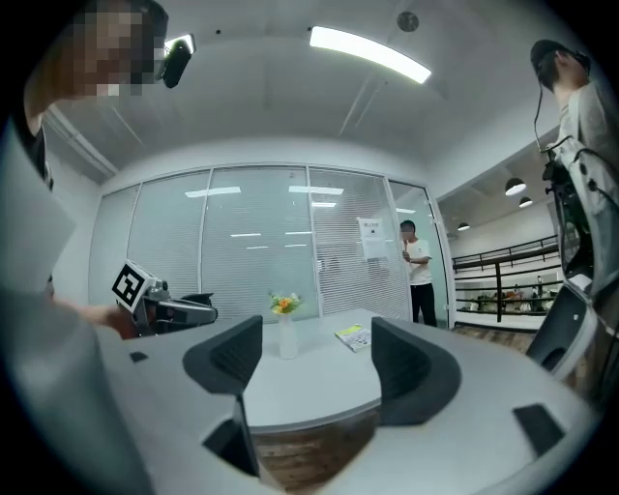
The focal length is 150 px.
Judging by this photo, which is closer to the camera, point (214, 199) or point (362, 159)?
point (214, 199)

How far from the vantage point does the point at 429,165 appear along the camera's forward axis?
2026 millimetres

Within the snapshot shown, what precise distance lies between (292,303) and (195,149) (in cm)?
223.9

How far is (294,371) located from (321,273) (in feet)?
3.073

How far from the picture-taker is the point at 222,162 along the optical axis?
4.714 ft

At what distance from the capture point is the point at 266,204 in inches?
56.04

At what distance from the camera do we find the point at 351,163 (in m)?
1.779

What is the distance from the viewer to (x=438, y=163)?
72.75 inches

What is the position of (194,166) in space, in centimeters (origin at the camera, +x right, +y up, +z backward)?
(-143.7, 97.0, -135.7)

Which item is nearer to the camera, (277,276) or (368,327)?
(368,327)

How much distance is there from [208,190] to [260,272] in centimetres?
106.6

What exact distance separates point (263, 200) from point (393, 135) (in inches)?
104.32

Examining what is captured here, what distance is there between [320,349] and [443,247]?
2436 mm

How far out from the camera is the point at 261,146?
1.575m

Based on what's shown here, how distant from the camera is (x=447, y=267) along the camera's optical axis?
1824 millimetres

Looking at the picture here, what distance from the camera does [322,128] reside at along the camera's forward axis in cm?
181.1

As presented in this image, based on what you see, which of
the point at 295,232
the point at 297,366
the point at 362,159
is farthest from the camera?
the point at 362,159

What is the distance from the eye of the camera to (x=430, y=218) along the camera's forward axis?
78.69 inches

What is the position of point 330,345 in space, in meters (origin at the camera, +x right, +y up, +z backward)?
(0.096, -0.554, -0.719)

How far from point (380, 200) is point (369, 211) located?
268mm

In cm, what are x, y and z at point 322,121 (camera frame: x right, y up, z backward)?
(14.7, 192.4, -183.5)

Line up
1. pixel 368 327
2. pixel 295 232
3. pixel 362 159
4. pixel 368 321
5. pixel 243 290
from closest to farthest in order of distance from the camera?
pixel 368 327, pixel 368 321, pixel 243 290, pixel 295 232, pixel 362 159
